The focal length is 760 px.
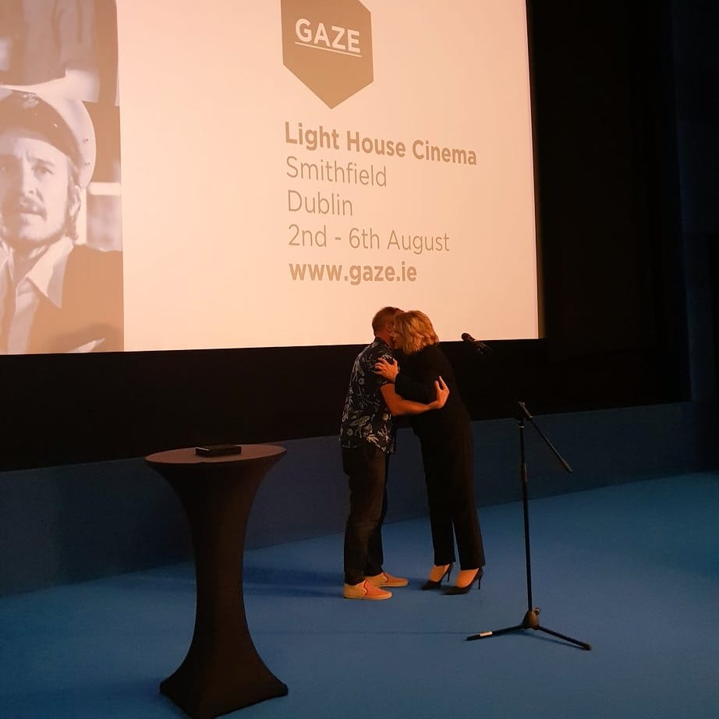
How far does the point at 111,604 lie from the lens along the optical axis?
3400mm

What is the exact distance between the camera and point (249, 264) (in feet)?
13.9

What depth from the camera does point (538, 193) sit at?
18.5 feet

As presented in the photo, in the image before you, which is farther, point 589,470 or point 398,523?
point 589,470

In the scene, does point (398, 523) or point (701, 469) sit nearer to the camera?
point (398, 523)

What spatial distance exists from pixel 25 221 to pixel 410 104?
8.22 ft

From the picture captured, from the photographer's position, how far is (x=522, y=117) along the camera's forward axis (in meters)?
5.52

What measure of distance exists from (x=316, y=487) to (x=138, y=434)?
1.13 meters

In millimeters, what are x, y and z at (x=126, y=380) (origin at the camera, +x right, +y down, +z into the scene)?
(-1231, 113, 4039)

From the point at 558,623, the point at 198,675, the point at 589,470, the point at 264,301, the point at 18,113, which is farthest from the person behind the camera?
the point at 589,470

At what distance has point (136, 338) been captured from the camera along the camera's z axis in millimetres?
3936

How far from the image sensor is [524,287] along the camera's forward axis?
549 cm

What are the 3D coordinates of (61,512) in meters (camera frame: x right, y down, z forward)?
(-1.47, 0.75, 3.76)

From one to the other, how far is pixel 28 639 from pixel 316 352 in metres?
2.31

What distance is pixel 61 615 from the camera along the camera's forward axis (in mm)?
3270

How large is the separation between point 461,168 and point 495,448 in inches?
77.6

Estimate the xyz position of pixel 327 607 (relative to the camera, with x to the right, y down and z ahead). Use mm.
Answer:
(-134, 1056, 3246)

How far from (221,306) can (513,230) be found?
2.33 m

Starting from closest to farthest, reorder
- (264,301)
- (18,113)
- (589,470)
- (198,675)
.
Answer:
(198,675), (18,113), (264,301), (589,470)

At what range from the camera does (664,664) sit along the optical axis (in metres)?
2.55

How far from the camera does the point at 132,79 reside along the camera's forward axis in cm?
392

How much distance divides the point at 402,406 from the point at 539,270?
2.75 m

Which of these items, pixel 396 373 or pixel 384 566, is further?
pixel 384 566
